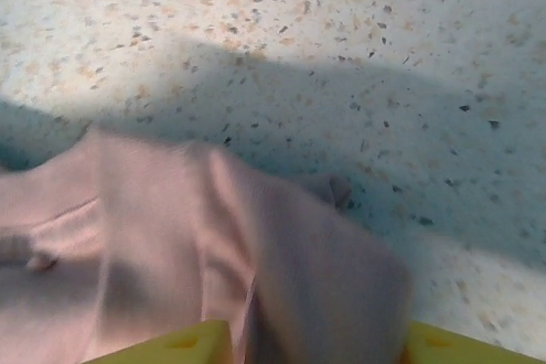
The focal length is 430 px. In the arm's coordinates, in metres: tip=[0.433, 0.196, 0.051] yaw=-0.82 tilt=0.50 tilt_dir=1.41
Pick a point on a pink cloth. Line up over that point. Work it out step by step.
Pink cloth: at (164, 237)
Spot straight below the gripper: (309, 341)
Offset right in the image: about -0.037 m
Offset up in the image: about 0.021 m
Image right, in the arm's axes = (cos(yaw), sin(yaw)) = (cos(-0.82), sin(-0.82)) = (0.682, -0.731)
Image up, in the arm's axes = (-sin(yaw), cos(yaw)) = (0.731, 0.682)
Move = offset right * image right + offset up * image up = -0.037 * (0.682, -0.731) + 0.021 * (0.731, 0.682) = (-0.010, 0.041) m
Target = tip + move = (0.433, 0.196) + (-0.010, 0.041) = (0.423, 0.237) m
Distance to move = sqrt((-0.010)^2 + 0.041^2) = 0.042 m
Already lined up (within 0.02 m)? 0.042 >= 0.02, so no
